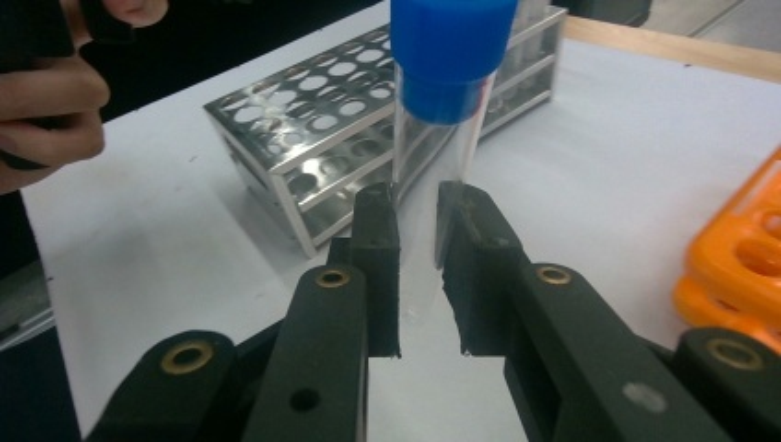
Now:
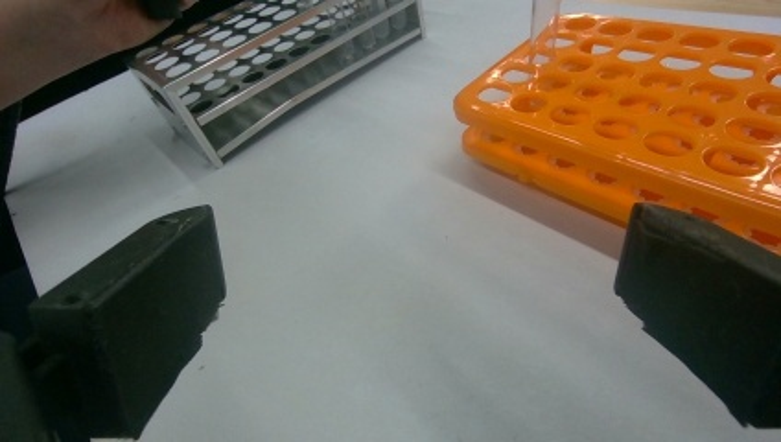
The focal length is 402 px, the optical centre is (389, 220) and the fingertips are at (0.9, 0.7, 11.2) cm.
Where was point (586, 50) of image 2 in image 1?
out of view
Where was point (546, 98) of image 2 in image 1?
out of view
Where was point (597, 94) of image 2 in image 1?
out of view
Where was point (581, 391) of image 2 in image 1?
out of view
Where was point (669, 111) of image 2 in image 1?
out of view
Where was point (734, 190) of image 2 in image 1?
out of view
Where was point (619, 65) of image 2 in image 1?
out of view
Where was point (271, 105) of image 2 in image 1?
[373, 184]
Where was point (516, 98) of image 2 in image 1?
out of view
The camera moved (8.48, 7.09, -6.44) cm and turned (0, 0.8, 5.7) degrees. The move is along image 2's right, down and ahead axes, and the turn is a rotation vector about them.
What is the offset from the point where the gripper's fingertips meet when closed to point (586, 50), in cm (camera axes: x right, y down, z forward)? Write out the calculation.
Match in image 1: out of view, so can't triangulate
Depth by eye: about 24.1 cm
Right of the camera = (x - centre x) * depth / focal length = (586 - 389) * 24.1 / 402 = 11.8 cm
Down from the camera = (y - centre y) * depth / focal length = (50 - 220) * 24.1 / 402 = -10.2 cm
From the fingertips = (right, down, depth) - fingertips = (11.8, -10.2, 24.1) - (0.9, 0.7, 11.2) = (10.9, -10.9, 12.9) cm
Between the fingers? no
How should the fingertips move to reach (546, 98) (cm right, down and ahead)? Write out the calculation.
Match in image 1: out of view, so can't triangulate
Depth by eye: about 20.9 cm
Right of the camera = (x - centre x) * depth / focal length = (546 - 389) * 20.9 / 402 = 8.2 cm
Down from the camera = (y - centre y) * depth / focal length = (98 - 220) * 20.9 / 402 = -6.3 cm
From the fingertips = (right, down, depth) - fingertips = (8.2, -6.3, 20.9) - (0.9, 0.7, 11.2) = (7.3, -7.0, 9.7) cm
Between the fingers? no
